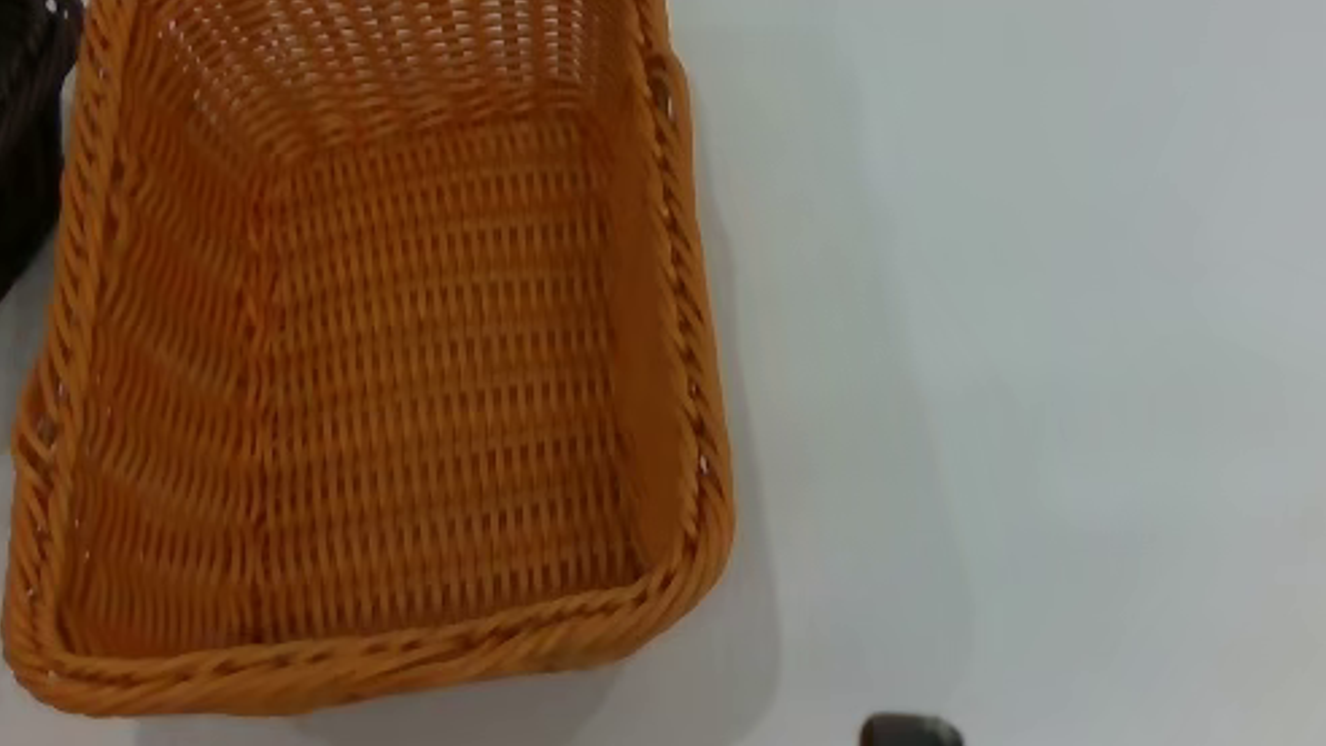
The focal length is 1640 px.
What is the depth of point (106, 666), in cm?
42.0
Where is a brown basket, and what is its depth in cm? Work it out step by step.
Pixel: (370, 429)
Opposite edges: (57, 286), (704, 286)
Apparent size = 704 - 57 = 647 px
True size ≈ 20.1 cm
Depth = focal length · true size / apparent size = 1640 · 20.1 / 647 = 50.9 cm
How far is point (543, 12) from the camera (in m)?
0.612
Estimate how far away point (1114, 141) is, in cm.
60.3
